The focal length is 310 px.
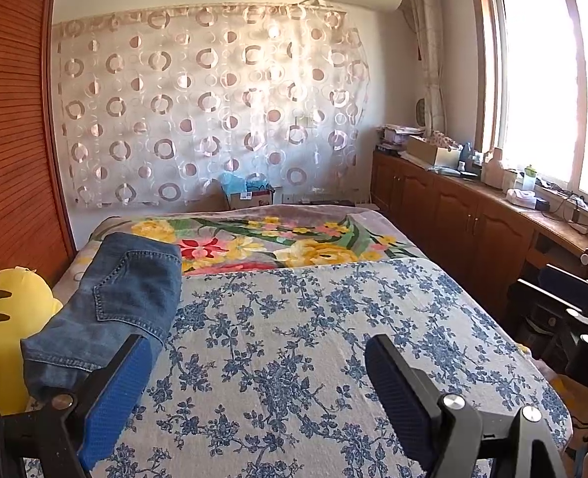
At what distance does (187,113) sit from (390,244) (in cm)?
147.7

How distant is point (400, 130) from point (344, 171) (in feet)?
1.755

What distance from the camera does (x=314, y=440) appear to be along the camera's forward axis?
0.242 meters

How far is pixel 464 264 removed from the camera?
1493 mm

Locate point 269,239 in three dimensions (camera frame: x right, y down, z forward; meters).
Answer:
(-0.098, 0.001, 1.254)

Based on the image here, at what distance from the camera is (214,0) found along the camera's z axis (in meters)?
1.510

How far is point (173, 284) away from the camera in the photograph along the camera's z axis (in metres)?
0.380

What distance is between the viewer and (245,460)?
0.708 feet

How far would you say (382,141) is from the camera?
2.223m

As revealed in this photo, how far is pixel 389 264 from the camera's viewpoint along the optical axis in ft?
1.839

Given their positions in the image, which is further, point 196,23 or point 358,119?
point 358,119

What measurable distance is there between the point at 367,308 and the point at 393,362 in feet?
1.188

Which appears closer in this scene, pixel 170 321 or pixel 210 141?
pixel 170 321

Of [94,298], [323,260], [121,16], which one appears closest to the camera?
[94,298]

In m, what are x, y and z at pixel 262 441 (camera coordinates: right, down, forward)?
(-0.024, 0.186, 0.237)

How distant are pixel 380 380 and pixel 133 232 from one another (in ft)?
4.234

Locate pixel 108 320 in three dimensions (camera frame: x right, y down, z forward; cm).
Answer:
(-21.1, 9.2, 29.5)

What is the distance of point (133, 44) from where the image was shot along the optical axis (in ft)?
4.859

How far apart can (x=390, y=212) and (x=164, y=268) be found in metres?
1.983

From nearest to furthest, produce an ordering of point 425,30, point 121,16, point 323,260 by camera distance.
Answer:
point 323,260
point 121,16
point 425,30

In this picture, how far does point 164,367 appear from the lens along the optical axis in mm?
305

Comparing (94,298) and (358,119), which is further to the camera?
(358,119)

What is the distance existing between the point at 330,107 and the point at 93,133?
5.383 ft
